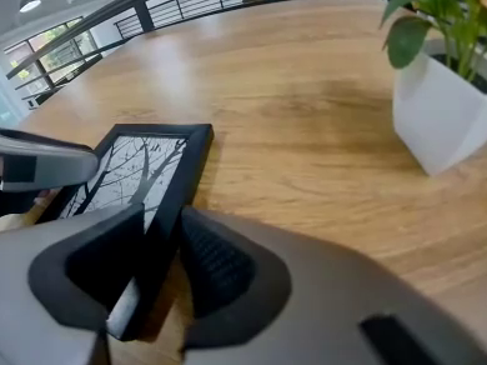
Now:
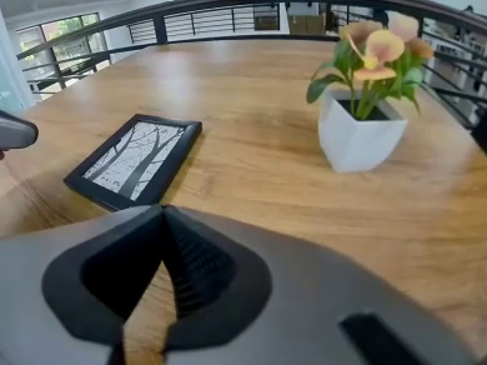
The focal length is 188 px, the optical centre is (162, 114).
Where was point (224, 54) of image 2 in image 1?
[219, 27]
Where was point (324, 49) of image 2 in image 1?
[330, 4]
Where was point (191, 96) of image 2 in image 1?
[192, 84]
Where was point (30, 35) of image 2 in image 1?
[20, 52]
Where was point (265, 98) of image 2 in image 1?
[291, 70]
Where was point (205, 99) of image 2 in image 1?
[210, 85]
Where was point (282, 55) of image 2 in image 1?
[286, 17]
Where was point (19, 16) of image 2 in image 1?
[3, 36]
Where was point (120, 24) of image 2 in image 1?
[102, 19]
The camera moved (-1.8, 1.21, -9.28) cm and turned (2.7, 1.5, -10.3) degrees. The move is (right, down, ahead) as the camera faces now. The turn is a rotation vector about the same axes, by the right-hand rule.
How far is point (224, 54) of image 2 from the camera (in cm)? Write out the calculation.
Match in image 1: (219, 27)
Lens distortion: too large to triangulate
Depth by eye ~ 58.7 cm
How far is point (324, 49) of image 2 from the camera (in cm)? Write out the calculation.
Match in image 1: (330, 4)
Lens distortion: too large to triangulate
Depth by eye ~ 50.4 cm
